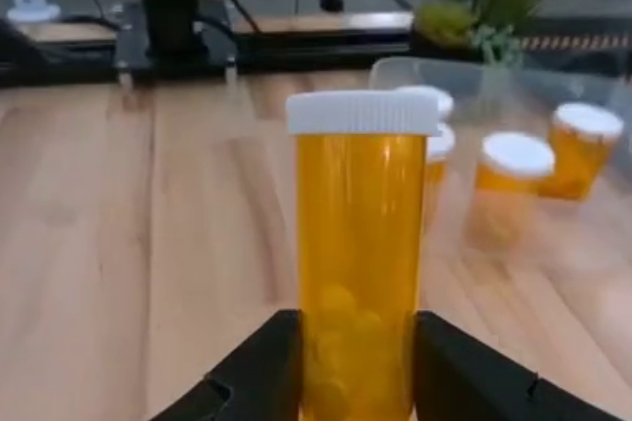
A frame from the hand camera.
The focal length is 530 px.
Query: What is the separation between the fingertips and the orange medicine bottle seen at column 358, row 129?
a) 0.076 m b) 0.024 m c) 0.043 m d) 0.134 m
Result: c
Query: is the gripper right of the round white cap seen at column 589, row 119
a) No b) Yes
Result: a
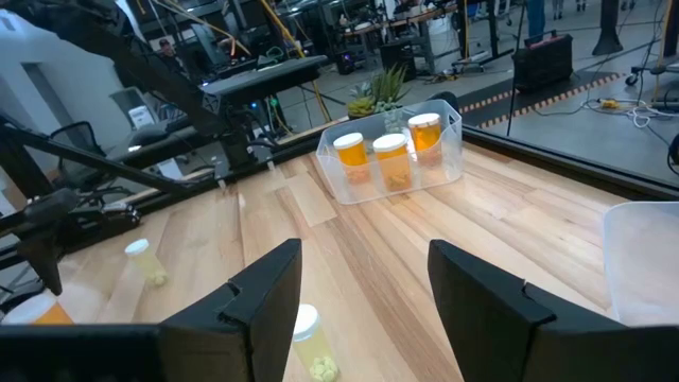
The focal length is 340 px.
Query: What is the separation between the fingertips and the round white bottle cap seen at column 24, row 314?
a) 0.960 m b) 0.415 m c) 1.460 m d) 0.632 m
Result: b
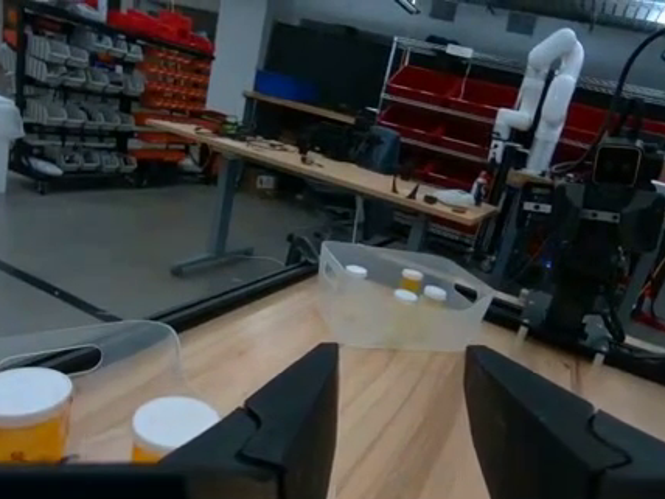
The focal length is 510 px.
Query: What is the separation between the fingertips and the white cap seen at column 22, row 395?
a) 0.143 m b) 0.088 m c) 0.235 m
Result: c
